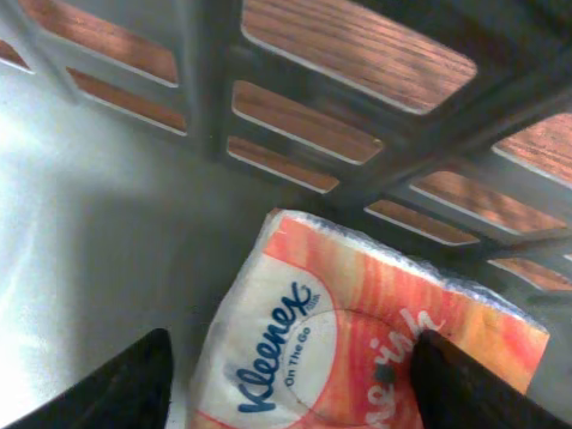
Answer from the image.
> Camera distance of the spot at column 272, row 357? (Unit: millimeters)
83
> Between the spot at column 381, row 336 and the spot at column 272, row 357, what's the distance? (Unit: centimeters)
2.4
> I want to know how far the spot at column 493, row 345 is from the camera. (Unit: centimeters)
8.8
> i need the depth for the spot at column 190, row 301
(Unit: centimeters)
10.8
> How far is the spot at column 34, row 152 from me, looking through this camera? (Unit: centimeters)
10.7
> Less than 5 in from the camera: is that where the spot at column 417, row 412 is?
yes
